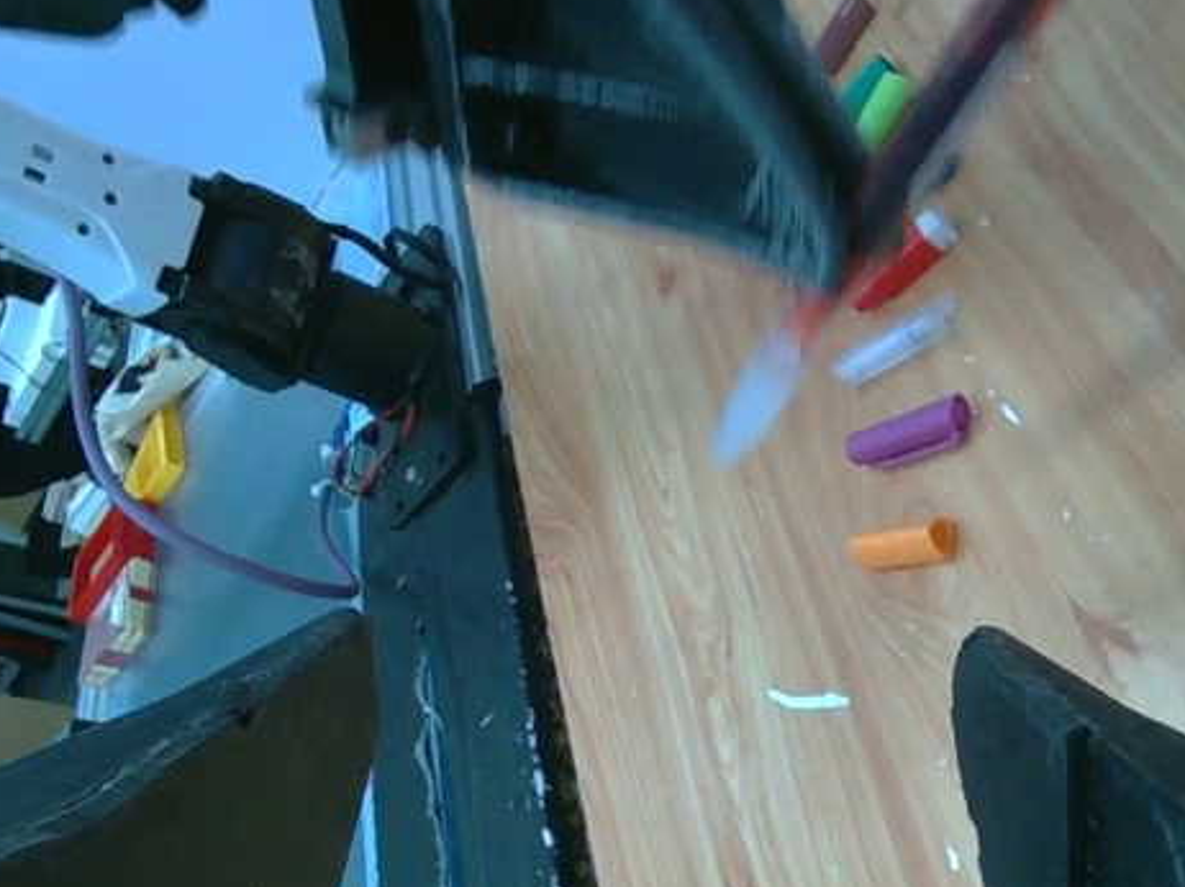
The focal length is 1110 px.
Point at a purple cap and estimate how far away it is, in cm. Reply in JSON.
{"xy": [919, 434], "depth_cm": 33.1}
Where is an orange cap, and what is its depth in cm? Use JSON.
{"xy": [919, 544], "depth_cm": 31.9}
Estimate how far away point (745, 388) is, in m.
0.411
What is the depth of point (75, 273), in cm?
48.3
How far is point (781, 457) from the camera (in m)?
0.387
